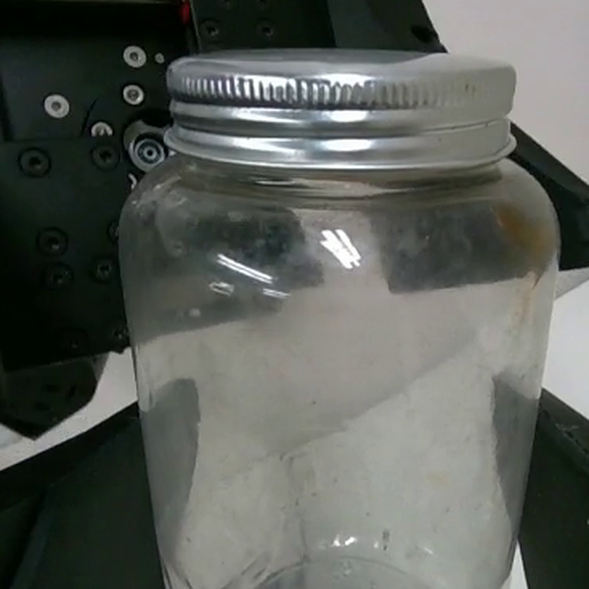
[request] From fingertips to the cap, what's the distance?
[reply] Looks like 8.7 cm.
[request] whats the distance to the bottle from the gripper fingers
[reply] Estimated at 7.6 cm.
